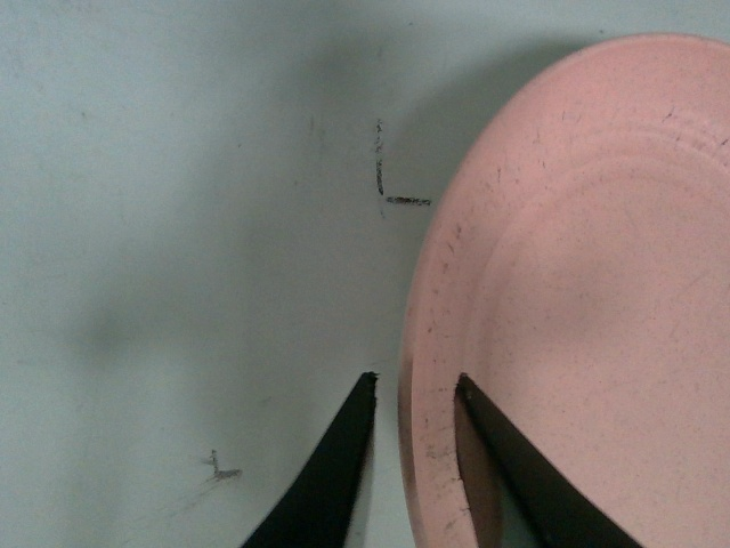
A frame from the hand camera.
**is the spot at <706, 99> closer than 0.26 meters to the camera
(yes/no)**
Yes

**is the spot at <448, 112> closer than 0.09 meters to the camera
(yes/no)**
No

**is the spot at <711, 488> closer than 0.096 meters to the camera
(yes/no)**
No

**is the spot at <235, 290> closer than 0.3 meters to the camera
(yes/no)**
Yes

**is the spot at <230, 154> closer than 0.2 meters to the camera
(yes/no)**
Yes

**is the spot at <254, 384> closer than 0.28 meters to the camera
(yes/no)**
Yes

